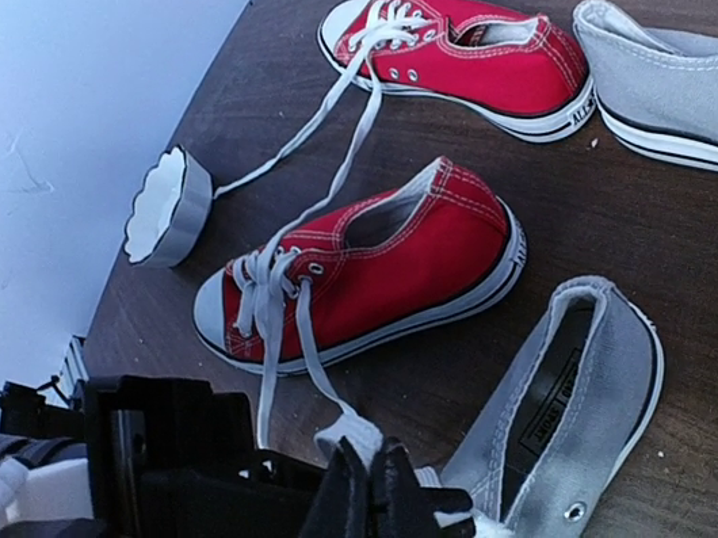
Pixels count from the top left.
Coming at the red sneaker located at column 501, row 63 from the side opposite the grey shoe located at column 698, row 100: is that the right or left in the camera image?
left

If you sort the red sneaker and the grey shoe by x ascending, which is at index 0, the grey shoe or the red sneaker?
the red sneaker

